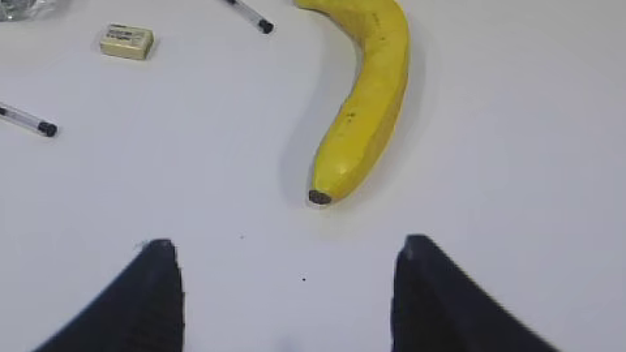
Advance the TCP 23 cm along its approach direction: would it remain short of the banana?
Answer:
yep
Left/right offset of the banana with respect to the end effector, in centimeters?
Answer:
right: 6.2 cm
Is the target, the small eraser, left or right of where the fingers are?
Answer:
left
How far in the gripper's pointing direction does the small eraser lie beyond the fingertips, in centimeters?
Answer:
~34.2 cm
